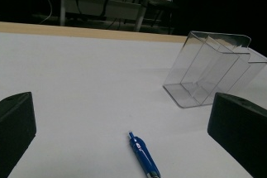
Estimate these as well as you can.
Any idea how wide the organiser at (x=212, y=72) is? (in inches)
6.4 inches.
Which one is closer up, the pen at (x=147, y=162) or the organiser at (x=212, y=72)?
The pen.
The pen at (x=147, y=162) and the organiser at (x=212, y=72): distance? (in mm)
152 millimeters.
